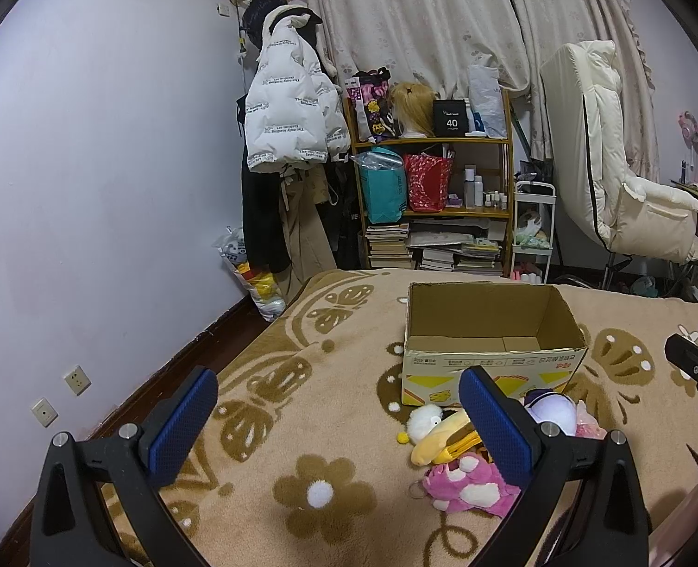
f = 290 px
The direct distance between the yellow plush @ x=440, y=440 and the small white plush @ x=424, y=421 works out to 5.6 centimeters.
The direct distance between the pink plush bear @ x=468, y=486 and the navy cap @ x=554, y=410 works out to 11.5 centimeters.
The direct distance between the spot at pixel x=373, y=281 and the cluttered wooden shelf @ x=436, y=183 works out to 66.6 centimeters.
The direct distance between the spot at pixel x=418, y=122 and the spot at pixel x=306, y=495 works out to 127.8 centimeters.
